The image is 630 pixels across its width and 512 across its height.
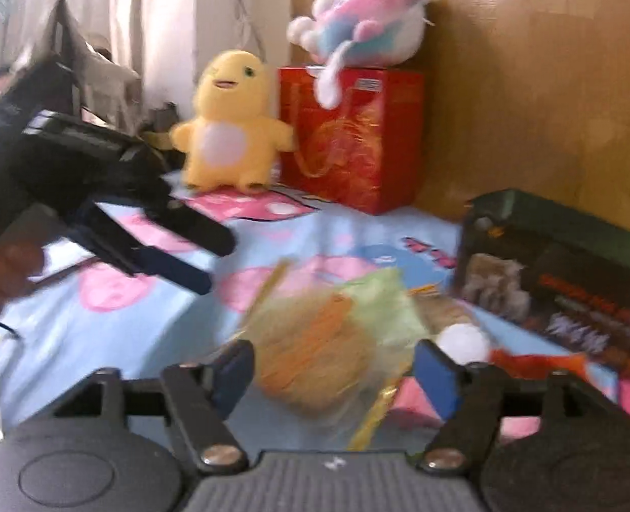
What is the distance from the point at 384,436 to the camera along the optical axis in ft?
0.611

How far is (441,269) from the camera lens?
0.359m

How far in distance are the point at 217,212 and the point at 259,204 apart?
0.199ft

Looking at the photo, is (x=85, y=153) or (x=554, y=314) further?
(x=554, y=314)

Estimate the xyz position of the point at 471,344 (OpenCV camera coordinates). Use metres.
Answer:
(0.082, 0.047, 0.184)

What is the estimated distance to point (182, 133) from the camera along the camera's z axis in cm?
54.2

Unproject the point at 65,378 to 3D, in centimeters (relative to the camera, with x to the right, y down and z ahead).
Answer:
(-17.8, 8.6, 21.6)

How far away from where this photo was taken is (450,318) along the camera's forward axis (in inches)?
10.05

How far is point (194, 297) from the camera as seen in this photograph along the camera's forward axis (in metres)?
0.304

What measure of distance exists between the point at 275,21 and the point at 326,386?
2.461ft

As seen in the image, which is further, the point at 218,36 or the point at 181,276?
the point at 218,36

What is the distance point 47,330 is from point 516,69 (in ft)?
1.879

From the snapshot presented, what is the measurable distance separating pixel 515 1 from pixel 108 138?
0.469 m

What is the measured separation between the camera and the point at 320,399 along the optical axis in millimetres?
200

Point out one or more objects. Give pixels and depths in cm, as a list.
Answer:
- pink plush [368,14]: 38.2 cm
- dark snack box [571,282]: 22.8 cm
- red gift box [353,135]: 47.8 cm
- wooden headboard [571,60]: 31.7 cm
- yellow plush [229,120]: 49.9 cm

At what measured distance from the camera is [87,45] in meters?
0.635

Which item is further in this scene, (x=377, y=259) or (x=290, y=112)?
(x=290, y=112)

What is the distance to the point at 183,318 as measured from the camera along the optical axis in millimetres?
278
